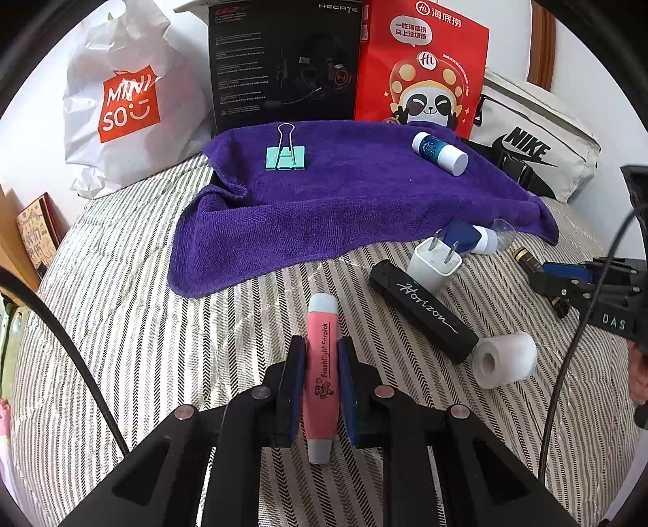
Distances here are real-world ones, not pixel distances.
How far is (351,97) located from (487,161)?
215 mm

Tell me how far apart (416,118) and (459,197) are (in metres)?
0.246

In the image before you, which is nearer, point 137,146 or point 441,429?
point 441,429

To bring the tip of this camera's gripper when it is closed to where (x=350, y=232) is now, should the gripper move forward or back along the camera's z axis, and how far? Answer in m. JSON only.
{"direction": "forward", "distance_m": 0.032}

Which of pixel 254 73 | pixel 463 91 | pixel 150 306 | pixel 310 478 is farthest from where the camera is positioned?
pixel 463 91

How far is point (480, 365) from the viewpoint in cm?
11.3

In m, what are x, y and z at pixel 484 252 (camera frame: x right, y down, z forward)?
(0.136, -0.024, 0.172)

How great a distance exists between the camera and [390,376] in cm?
11.9

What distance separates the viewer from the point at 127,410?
0.094 meters

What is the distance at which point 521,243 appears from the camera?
19.6 cm

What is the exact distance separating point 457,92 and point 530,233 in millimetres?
269

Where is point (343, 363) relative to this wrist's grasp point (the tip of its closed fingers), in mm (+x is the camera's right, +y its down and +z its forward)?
(10, -1, -32)

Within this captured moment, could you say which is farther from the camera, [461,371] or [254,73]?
[254,73]

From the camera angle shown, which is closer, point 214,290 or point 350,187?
point 214,290

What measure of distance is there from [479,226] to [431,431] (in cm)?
18.8

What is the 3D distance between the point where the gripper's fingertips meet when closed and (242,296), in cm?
5.6

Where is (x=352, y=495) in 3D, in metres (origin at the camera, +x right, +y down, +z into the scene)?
(0.014, 0.094, 0.079)

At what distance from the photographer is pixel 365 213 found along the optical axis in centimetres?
15.5

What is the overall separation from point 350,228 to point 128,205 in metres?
0.263

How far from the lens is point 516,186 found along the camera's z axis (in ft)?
0.699

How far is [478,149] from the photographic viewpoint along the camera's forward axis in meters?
0.341

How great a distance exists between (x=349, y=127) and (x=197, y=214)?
0.816ft

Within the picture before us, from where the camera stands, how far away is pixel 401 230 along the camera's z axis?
6.79 inches

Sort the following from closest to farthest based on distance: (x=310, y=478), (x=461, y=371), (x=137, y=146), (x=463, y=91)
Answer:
1. (x=310, y=478)
2. (x=461, y=371)
3. (x=137, y=146)
4. (x=463, y=91)

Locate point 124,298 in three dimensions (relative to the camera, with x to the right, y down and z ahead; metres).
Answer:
(-0.146, 0.013, 0.144)

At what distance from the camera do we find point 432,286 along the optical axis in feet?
0.465

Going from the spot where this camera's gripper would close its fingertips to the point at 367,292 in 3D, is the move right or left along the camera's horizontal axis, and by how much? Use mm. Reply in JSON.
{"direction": "right", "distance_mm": 30}
